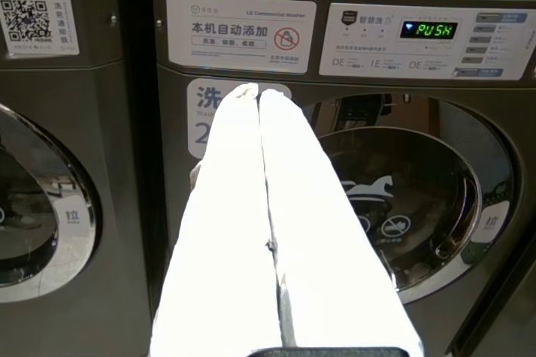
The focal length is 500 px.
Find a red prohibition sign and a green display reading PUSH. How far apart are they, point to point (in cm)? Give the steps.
Red prohibition sign: pixel (287, 35), depth ≈ 66.6 cm
Green display reading PUSH: pixel (417, 30), depth ≈ 64.7 cm
Offset across the image ≈ 16.8 cm
Depth offset = 66.6 - 64.7 = 1.9 cm
Straight-line distance = √(offset across the image² + depth offset²) = √(16.8² + 1.9²) = 16.9 cm
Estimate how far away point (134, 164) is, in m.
0.889
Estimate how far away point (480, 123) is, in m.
0.750
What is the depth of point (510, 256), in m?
1.012
